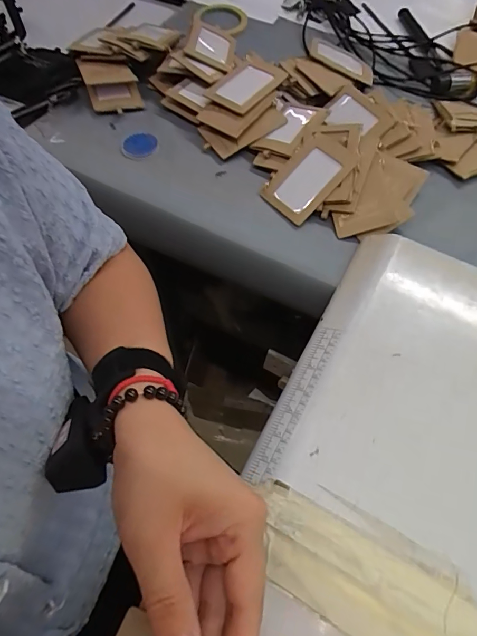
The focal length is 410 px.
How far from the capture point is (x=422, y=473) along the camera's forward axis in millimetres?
360

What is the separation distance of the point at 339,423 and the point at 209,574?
0.199 m

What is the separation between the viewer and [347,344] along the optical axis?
0.413m

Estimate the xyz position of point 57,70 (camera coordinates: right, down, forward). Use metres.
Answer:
(-0.295, -0.403, 0.672)

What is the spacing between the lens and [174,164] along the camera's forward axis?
22.64 inches

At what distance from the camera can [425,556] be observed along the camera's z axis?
0.327 metres

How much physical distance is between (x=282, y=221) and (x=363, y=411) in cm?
26.5

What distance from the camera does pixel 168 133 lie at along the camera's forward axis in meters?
0.599

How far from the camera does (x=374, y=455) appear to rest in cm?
36.4

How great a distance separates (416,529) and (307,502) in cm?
9.0

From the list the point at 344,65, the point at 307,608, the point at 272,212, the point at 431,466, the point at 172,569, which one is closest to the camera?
the point at 172,569

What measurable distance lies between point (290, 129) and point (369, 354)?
340mm

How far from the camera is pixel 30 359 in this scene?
260mm

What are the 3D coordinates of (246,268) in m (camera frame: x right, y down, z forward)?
(0.011, -0.065, 0.535)

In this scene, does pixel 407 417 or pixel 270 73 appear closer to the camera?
pixel 407 417

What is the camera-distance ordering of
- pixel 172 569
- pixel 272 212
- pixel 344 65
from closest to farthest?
pixel 172 569 < pixel 272 212 < pixel 344 65

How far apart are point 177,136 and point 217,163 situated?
3.12 inches

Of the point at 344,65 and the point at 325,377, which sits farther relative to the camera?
the point at 344,65

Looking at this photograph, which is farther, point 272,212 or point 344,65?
point 344,65

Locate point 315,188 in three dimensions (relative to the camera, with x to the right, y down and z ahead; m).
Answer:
(0.097, -0.164, 0.520)

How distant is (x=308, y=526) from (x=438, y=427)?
149mm

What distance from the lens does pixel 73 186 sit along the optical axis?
0.329m

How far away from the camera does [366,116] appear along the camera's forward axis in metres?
0.581
